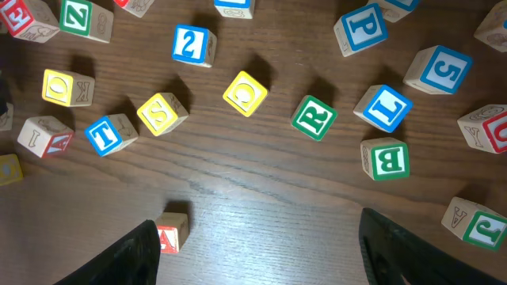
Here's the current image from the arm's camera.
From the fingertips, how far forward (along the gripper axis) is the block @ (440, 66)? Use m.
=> About 0.137 metres along the axis.
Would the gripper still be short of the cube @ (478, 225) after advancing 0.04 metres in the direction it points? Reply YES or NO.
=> YES
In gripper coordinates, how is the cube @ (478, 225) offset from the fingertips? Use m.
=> It's 0.194 metres right, 0.085 metres down and 0.099 metres forward.
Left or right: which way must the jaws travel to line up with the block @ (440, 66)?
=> Hmm, right.
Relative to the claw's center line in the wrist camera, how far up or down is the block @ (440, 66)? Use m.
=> Looks like 0.042 metres up.
